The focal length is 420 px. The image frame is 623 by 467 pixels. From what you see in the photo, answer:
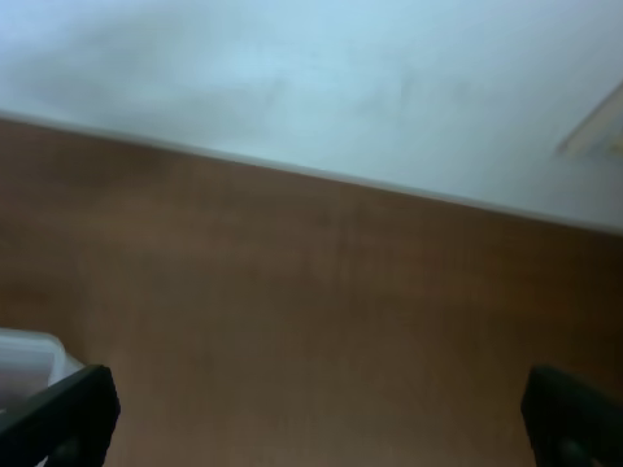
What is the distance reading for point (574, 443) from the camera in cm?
7.7

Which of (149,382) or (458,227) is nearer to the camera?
(149,382)

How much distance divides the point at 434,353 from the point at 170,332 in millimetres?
301

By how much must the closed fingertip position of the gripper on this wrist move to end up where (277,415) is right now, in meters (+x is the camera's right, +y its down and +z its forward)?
(-0.036, 0.156, 0.344)

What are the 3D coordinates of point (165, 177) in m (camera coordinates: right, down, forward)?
(-0.191, -0.074, 0.553)

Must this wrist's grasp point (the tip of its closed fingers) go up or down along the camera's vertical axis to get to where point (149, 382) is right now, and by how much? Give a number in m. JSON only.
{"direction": "down", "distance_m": 0.120}

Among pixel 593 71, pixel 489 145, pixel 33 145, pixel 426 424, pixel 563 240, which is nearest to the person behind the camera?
pixel 593 71

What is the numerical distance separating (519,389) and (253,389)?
1.002 feet

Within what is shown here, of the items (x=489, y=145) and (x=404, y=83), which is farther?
(x=489, y=145)

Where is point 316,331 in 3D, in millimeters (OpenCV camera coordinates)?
(5, 113, 485)

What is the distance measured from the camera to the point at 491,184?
56.0 cm

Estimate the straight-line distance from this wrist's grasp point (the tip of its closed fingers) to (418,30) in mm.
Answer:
374

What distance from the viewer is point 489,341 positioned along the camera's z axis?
0.51 meters

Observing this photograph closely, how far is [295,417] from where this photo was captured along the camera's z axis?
1.444 feet

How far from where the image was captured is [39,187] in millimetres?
524

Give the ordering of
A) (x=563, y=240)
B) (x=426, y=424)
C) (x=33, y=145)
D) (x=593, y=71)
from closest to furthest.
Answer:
(x=593, y=71), (x=426, y=424), (x=33, y=145), (x=563, y=240)

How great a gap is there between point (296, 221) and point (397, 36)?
25.1 cm

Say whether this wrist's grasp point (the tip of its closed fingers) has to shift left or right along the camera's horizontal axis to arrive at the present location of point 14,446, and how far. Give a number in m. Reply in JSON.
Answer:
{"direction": "left", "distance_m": 0.046}

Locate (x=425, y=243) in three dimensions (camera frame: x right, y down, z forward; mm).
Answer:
(151, 13, 557)

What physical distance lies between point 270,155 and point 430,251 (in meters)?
0.25

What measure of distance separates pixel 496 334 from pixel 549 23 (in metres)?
0.34

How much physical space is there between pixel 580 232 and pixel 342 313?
378mm

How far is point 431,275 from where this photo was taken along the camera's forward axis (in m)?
0.54

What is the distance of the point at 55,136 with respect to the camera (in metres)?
0.56

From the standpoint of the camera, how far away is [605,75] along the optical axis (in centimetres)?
39.3

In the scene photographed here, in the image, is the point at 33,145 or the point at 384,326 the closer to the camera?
the point at 384,326

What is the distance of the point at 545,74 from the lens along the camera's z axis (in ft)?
1.31
